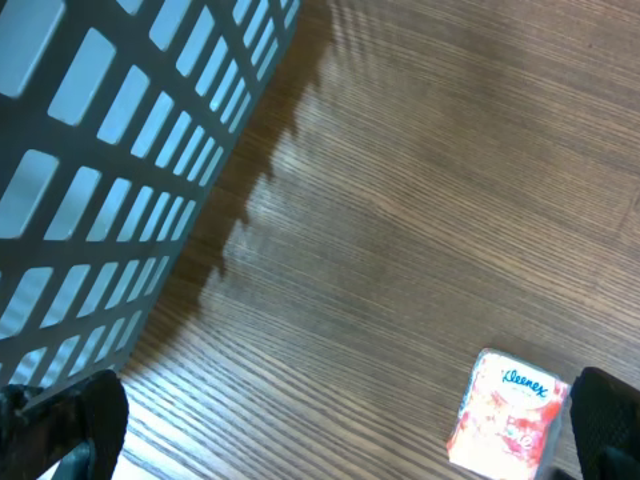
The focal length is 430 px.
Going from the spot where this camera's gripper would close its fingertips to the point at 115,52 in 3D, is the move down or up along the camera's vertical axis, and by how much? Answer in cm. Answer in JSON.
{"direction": "up", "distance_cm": 9.1}

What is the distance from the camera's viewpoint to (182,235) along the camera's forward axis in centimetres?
27.2

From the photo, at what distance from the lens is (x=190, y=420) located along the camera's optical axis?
12.07 inches

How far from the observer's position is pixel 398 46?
30.7cm

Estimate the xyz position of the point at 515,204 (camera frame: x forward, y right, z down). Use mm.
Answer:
(290, 135, -25)

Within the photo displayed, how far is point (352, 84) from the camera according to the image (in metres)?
0.309

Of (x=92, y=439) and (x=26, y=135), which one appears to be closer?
(x=92, y=439)

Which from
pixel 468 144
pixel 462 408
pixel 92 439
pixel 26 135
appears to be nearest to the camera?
pixel 92 439

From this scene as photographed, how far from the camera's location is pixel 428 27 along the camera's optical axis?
0.306m

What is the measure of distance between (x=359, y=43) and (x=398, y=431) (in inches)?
10.78

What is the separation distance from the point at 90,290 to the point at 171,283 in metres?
0.121

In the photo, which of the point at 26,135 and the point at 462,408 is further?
the point at 462,408

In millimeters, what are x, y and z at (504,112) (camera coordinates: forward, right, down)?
(296, 130, -90)

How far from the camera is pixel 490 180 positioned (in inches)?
11.56

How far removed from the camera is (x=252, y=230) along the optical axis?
30.9 centimetres

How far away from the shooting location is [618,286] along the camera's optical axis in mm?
279

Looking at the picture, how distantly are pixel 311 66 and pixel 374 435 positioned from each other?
0.263 metres

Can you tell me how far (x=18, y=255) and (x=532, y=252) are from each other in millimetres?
281

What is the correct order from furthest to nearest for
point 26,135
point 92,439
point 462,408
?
1. point 462,408
2. point 26,135
3. point 92,439

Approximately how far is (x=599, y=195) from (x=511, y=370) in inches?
5.39

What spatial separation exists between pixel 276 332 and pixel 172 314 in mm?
75

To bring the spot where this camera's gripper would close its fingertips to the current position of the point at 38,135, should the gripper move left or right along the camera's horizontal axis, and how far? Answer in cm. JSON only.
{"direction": "left", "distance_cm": 8.3}

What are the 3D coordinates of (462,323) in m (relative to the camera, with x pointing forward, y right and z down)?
(0.289, 0.097, 0.057)

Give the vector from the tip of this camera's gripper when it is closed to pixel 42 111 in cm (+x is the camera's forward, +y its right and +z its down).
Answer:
(2.6, -8.0, -6.8)

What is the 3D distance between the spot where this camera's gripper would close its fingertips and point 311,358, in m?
0.210

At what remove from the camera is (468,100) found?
11.77 inches

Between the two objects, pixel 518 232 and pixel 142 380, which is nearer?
pixel 518 232
